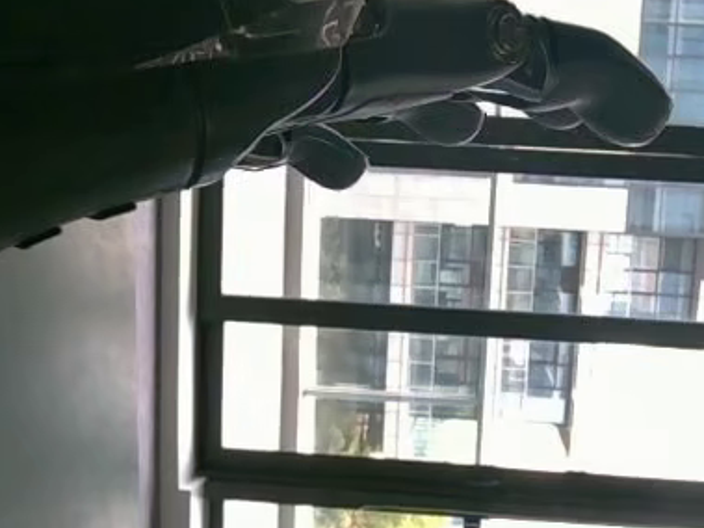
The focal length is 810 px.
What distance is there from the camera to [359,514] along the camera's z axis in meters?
2.961

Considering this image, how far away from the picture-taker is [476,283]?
292.3cm

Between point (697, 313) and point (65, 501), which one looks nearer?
point (65, 501)

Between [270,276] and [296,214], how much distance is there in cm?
25.2

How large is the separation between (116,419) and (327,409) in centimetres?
224.0

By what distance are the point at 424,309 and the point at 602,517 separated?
0.983m

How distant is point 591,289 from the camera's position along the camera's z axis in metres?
2.818

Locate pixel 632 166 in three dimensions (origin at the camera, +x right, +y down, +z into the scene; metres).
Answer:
(0.982, -0.341, 2.760)

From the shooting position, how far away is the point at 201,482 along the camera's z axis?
120.31 inches

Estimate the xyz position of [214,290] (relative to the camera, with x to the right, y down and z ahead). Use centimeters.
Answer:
(-50.7, 10.8, 310.6)

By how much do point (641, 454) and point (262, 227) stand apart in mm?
1635

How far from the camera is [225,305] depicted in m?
3.096

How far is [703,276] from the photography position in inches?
106.89

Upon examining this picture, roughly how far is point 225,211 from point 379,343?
0.763 m

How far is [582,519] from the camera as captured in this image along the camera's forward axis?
106.36 inches

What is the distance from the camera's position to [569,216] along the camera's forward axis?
111.73 inches

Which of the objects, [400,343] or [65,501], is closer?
[65,501]

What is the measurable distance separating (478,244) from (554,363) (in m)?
0.514

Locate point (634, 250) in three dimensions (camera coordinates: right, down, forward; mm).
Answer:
(1004, -51, 2778)

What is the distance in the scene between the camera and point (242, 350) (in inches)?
123.51
